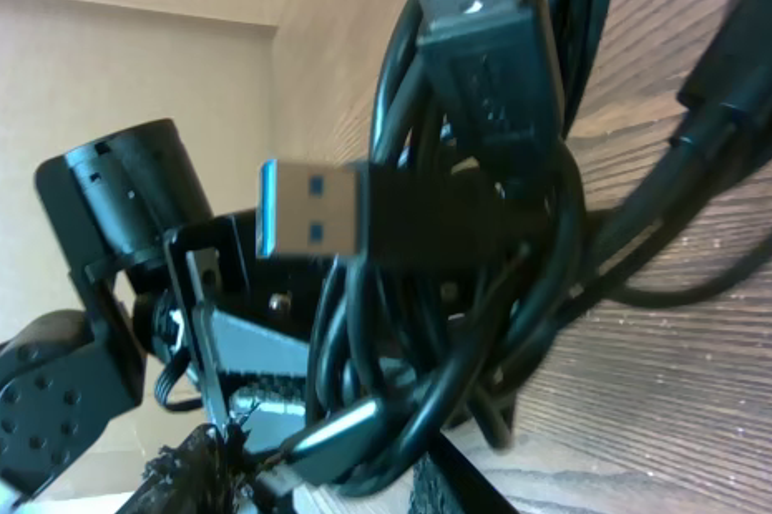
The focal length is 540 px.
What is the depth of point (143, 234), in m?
0.234
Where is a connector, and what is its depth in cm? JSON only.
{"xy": [390, 216], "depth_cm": 8.2}
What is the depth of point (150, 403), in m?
0.835
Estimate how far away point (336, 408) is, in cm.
9.9
